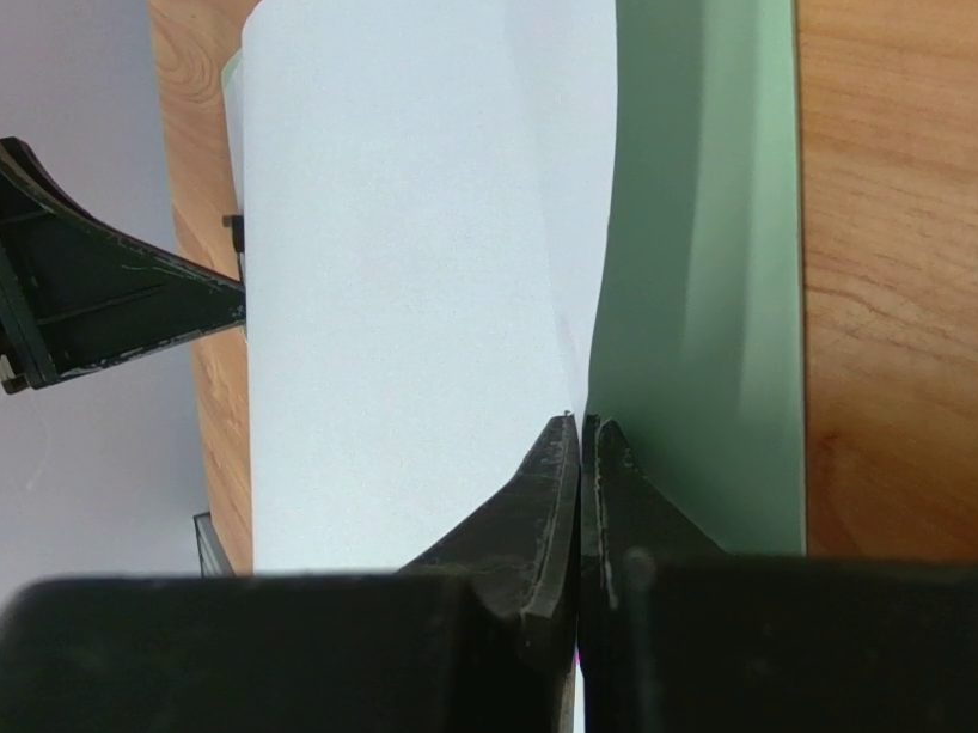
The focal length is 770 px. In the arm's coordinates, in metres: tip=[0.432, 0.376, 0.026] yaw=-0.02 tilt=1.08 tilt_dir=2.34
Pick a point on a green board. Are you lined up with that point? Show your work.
Green board: at (706, 281)
Going straight down, the gripper lands at: (604, 432)
Error right in the picture ~ 0.027 m
Error up in the picture ~ 0.033 m
Picture right, in the arm's axes = (cos(yaw), sin(yaw)) = (cos(-0.02), sin(-0.02)) = (1.000, -0.020)
Picture up, in the arm's axes = (-sin(yaw), cos(yaw)) = (0.020, 1.000)
Move = error right * picture right + error up * picture up = 0.027 * (1.000, -0.020) + 0.033 * (0.020, 1.000) = (0.028, 0.032) m
New position = tip + move = (0.432, 0.376) + (0.028, 0.032) = (0.460, 0.408) m
Distance to move = sqrt(0.028**2 + 0.032**2) = 0.043 m
Lined up (within 0.02 m)? 0.043 >= 0.02, so no
